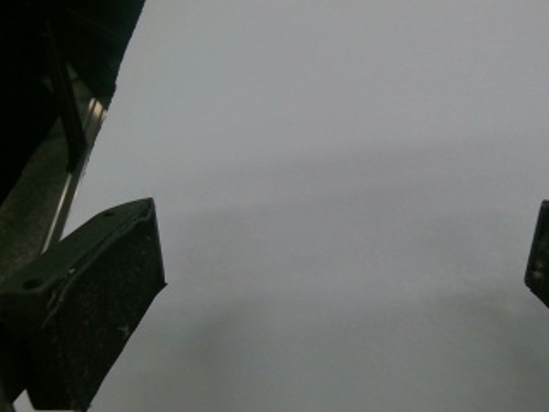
* **3D dist the point at (520, 289) to the point at (505, 79):** 3.9 inches.
* **the point at (505, 79) vs the point at (395, 258) farther:** The point at (505, 79).
* **the point at (333, 78) / the point at (249, 208) distance:** 3.2 inches.
* **camera depth of the point at (249, 208):** 6.0 inches.
* **3D distance between the point at (440, 213) and the point at (117, 191):** 5.5 inches.
